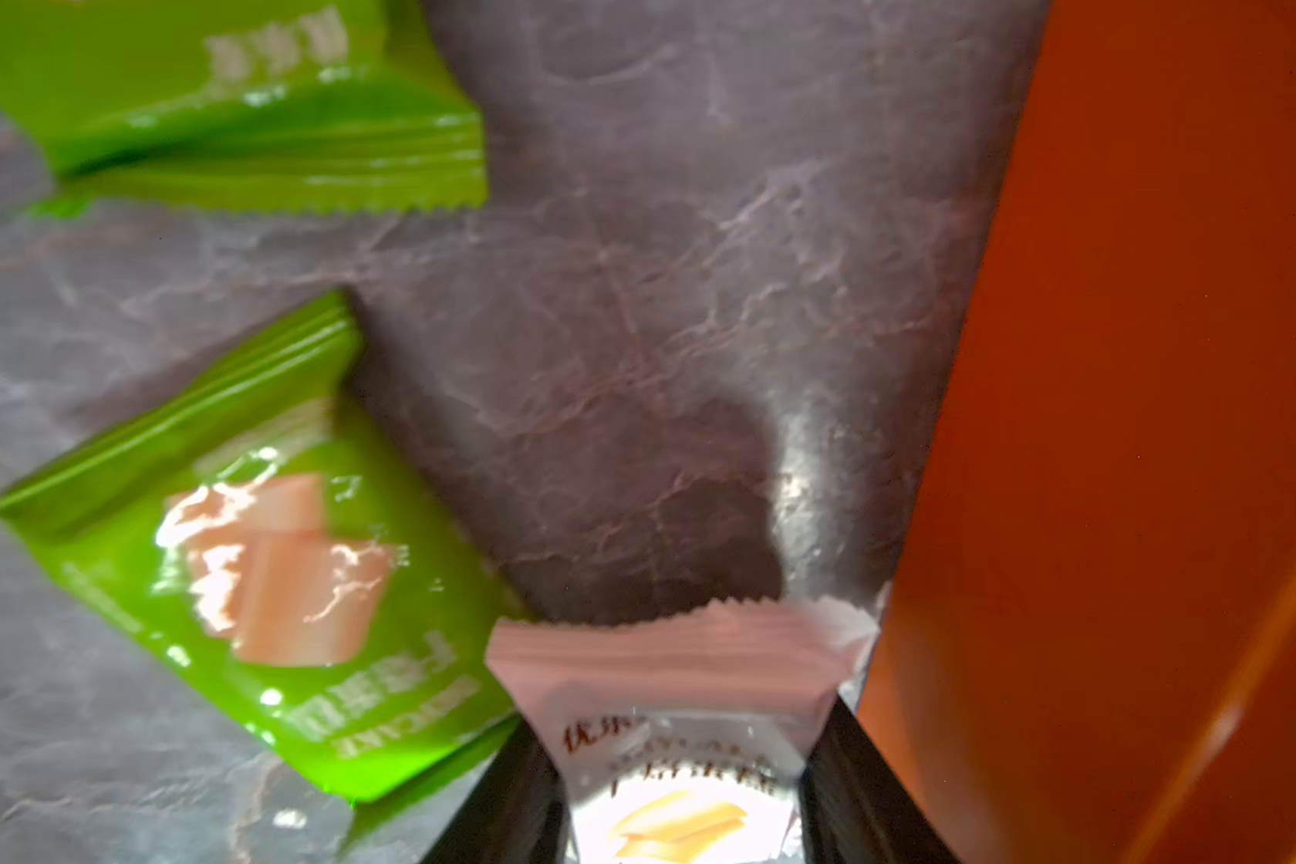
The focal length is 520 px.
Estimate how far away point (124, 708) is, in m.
0.104
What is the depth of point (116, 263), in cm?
7.4
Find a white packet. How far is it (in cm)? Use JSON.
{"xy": [678, 710], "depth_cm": 7.4}
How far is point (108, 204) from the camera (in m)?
0.072
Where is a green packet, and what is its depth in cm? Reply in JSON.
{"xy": [241, 524], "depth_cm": 7.2}
